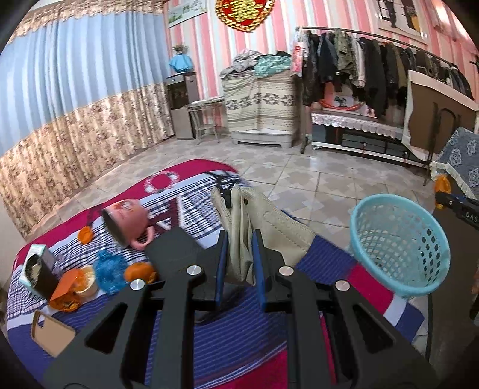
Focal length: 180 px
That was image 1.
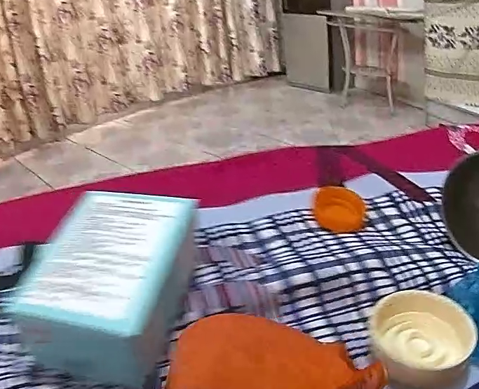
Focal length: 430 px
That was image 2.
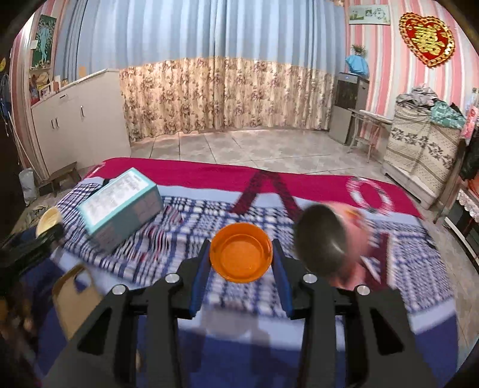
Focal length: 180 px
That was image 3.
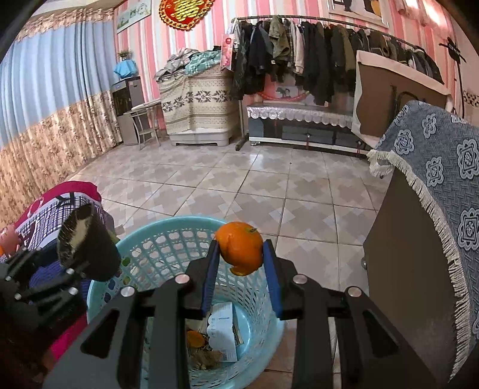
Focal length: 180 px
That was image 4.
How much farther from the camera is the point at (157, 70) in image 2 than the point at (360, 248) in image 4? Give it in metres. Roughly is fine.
1.7 m

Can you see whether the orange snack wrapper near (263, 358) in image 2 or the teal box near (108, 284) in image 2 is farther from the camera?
the teal box

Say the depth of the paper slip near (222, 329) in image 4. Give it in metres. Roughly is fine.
0.3 m

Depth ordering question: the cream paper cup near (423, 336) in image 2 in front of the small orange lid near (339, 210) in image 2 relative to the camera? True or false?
true

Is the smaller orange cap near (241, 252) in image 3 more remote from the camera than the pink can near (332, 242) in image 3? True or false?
false

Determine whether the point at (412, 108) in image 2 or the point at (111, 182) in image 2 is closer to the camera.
the point at (111, 182) in image 2

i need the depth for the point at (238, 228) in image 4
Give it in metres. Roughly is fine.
0.1 m

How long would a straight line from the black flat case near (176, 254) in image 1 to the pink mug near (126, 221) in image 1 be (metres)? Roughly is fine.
0.1 m

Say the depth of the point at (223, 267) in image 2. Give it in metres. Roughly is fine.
0.3 m

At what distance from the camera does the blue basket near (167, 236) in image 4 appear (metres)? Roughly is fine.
0.3 m

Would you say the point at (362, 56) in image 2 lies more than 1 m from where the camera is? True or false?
true

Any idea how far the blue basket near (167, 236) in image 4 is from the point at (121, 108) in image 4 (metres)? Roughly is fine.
2.8 m

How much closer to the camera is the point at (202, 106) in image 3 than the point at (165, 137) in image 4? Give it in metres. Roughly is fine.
0.4 m

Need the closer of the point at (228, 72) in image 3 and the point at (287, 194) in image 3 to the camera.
the point at (287, 194) in image 3

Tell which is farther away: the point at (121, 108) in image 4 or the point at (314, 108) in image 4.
the point at (121, 108) in image 4

